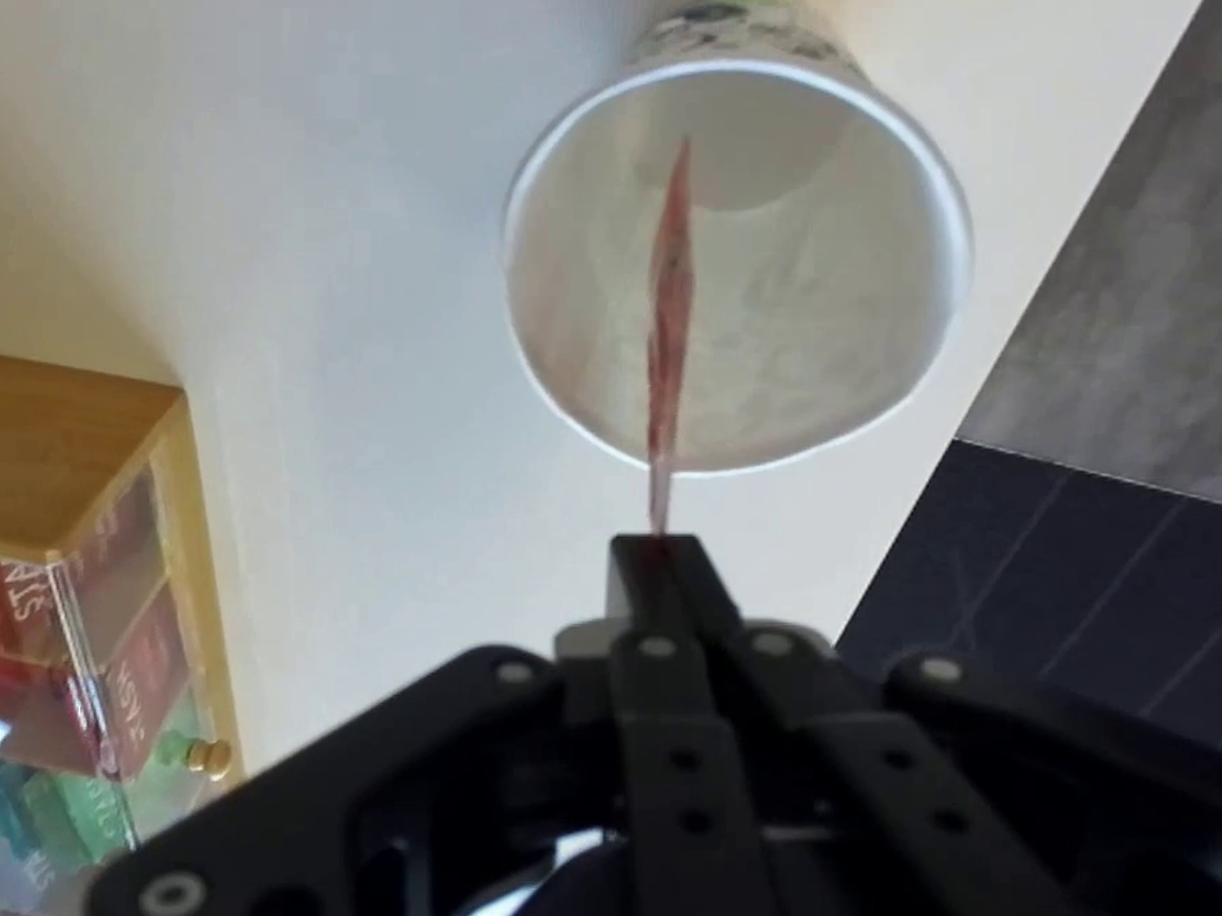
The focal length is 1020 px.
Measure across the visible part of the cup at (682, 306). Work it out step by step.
Actual size ≈ 9.2 cm
Opposite edges: (569, 420), (888, 101)
Apparent size = √((888 − 569)² + (420 − 101)²) = 451 px
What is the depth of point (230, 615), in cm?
46.5
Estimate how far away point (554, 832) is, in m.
0.125
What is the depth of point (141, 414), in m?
0.374
